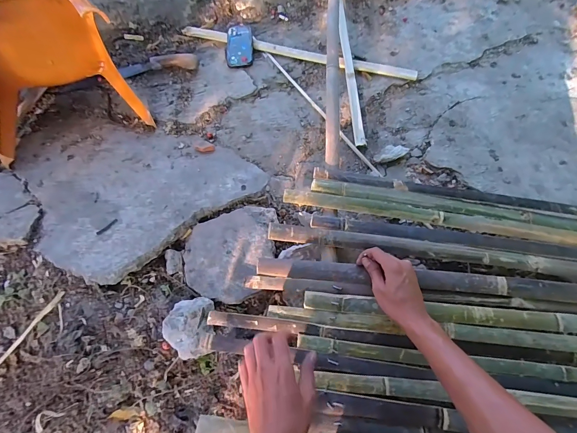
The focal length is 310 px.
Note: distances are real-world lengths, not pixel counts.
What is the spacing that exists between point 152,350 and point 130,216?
11.27 inches

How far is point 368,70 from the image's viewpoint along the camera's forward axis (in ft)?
3.158

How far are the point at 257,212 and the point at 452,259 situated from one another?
415 millimetres

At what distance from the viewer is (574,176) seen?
755mm

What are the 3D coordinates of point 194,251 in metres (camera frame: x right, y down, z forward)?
(-0.204, 0.076, 0.673)

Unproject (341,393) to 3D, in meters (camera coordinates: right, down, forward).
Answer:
(0.086, 0.286, 0.502)

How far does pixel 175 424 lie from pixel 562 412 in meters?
0.642

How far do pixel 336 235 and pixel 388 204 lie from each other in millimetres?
131

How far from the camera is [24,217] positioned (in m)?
0.676

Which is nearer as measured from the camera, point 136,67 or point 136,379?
point 136,379

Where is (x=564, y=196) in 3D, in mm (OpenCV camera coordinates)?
(645, -47, 725)

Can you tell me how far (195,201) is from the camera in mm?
722

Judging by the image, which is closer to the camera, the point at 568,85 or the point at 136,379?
the point at 136,379

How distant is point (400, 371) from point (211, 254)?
1.373 ft

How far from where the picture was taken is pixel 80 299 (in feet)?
1.950

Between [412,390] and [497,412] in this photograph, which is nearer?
[497,412]

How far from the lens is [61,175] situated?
763 millimetres

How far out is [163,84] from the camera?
96.9 centimetres

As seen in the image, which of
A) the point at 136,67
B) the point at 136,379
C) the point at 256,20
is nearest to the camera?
the point at 136,379

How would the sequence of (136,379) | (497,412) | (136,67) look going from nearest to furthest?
(497,412), (136,379), (136,67)

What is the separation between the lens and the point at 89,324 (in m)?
0.576

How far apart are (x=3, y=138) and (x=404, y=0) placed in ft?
4.331

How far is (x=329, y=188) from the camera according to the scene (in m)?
0.650
